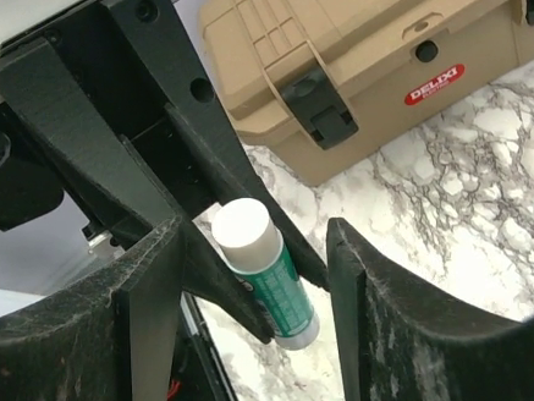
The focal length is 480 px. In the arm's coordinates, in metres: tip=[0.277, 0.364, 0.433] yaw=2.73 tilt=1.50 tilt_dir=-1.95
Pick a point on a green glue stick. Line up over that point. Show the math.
Green glue stick: pixel (247, 235)
Spot straight below the gripper: (255, 227)
Offset right in the picture ≈ 0.002 m
Offset up in the picture ≈ -0.008 m
Picture right, in the arm's axes = (cos(yaw), sin(yaw)) = (cos(2.73), sin(2.73)) = (-0.916, 0.400)
Picture up, in the arm's axes = (-sin(yaw), cos(yaw)) = (-0.400, -0.916)
Move = offset right × picture right + offset up × picture up = 0.002 × (-0.916, 0.400) + (-0.008) × (-0.400, -0.916) = (0.001, 0.008) m
Target = tip + move = (0.277, 0.364) + (0.001, 0.008) = (0.278, 0.372) m
Distance to move = √(0.001² + 0.008²) = 0.008 m
Lined up to begin with (within 0.02 m)? 0.008 < 0.02, so yes
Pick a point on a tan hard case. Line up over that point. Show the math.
Tan hard case: pixel (369, 23)
Spot straight below the gripper: (255, 227)
Offset right in the picture ≈ 0.012 m
Offset up in the picture ≈ 0.325 m
Picture right, in the arm's axes = (cos(yaw), sin(yaw)) = (cos(2.73), sin(2.73)) = (-0.916, 0.400)
Picture up, in the arm's axes = (-sin(yaw), cos(yaw)) = (-0.400, -0.916)
Move = offset right × picture right + offset up × picture up = 0.012 × (-0.916, 0.400) + 0.325 × (-0.400, -0.916) = (-0.141, -0.293) m
Target = tip + move = (0.277, 0.364) + (-0.141, -0.293) = (0.136, 0.071) m
Distance to move = √((-0.141)² + (-0.293)²) = 0.325 m
Lined up to begin with (within 0.02 m)? 0.325 ≥ 0.02, so no
